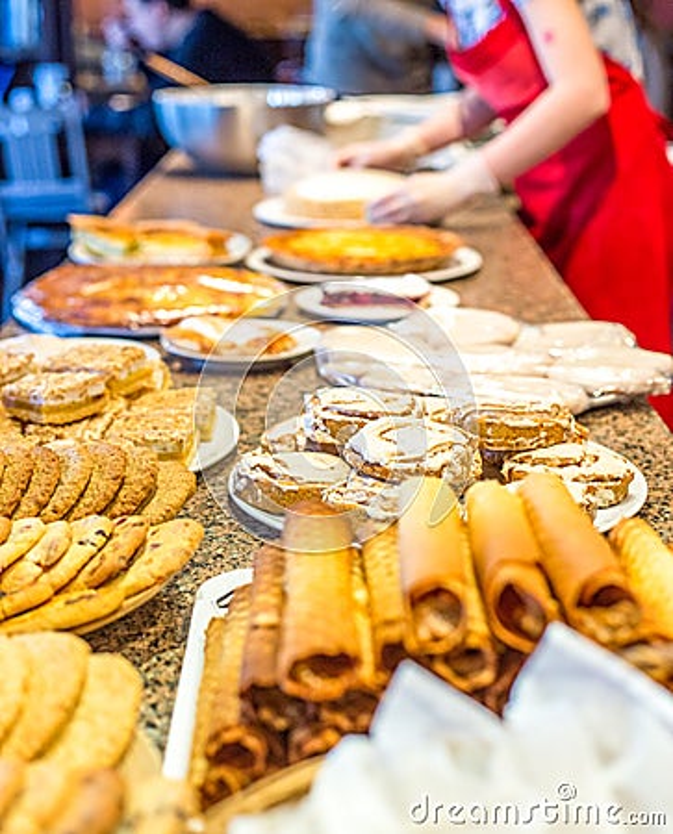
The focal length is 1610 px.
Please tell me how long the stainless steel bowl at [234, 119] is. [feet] close to 1.0 ft
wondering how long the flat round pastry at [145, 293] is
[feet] Probably 0.9 ft.
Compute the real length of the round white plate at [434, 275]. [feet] I'd say 0.9 ft.
